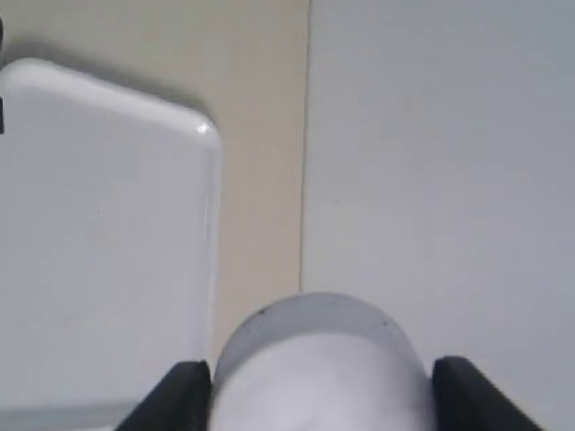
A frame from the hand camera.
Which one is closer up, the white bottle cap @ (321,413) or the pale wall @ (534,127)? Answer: Closer: the white bottle cap
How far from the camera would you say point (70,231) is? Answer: About 49.7 cm.
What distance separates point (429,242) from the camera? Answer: That's 56.4 cm.
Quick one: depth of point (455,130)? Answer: It's 55.9 cm away.
